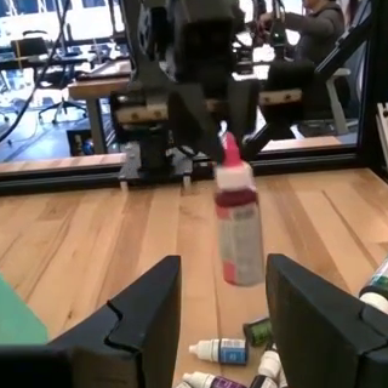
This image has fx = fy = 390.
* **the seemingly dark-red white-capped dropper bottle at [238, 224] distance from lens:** 29.7 cm
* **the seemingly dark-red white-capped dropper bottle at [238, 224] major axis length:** 11.9 cm
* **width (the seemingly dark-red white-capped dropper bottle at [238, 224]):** 3.2 cm
